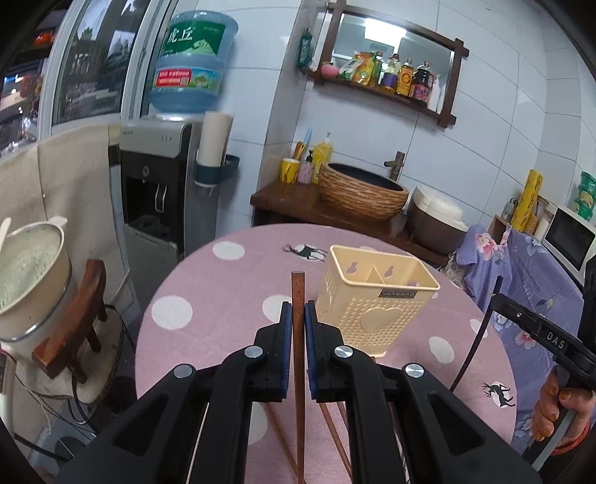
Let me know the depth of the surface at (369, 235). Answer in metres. 0.768 metres
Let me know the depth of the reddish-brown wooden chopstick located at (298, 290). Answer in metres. 0.111 metres
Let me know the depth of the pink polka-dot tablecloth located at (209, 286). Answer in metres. 0.377 metres
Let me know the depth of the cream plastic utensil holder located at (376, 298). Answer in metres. 0.238 metres
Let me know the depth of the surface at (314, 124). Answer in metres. 1.036 metres
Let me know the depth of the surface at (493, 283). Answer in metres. 0.658 metres
